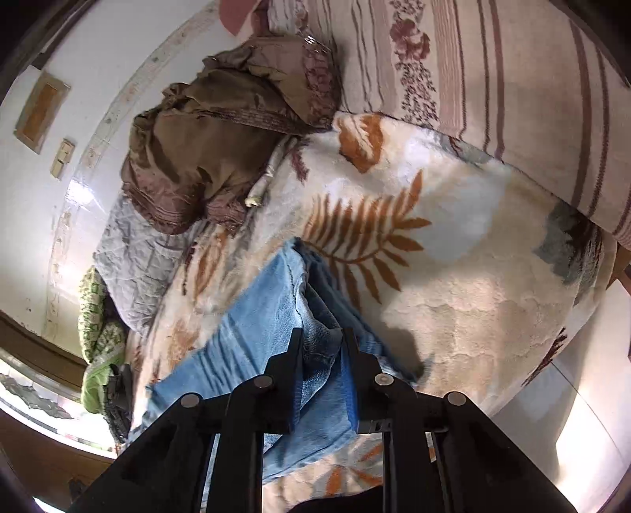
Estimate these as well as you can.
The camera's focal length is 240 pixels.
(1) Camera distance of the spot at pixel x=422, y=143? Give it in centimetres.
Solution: In this image, the depth of the spot at pixel x=422, y=143 is roughly 18.5 centimetres.
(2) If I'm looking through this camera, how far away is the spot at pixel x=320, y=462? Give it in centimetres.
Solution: The spot at pixel x=320, y=462 lies at roughly 14.7 centimetres from the camera.
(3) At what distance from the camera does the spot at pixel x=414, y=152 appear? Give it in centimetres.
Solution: Measured from the camera, the spot at pixel x=414, y=152 is 19.3 centimetres away.
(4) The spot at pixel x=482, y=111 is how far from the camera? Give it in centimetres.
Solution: Measured from the camera, the spot at pixel x=482, y=111 is 12.1 centimetres away.
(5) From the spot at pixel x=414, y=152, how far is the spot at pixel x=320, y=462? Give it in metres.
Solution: The distance from the spot at pixel x=414, y=152 to the spot at pixel x=320, y=462 is 0.278 metres.
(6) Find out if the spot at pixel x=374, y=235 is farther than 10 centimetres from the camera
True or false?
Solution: True
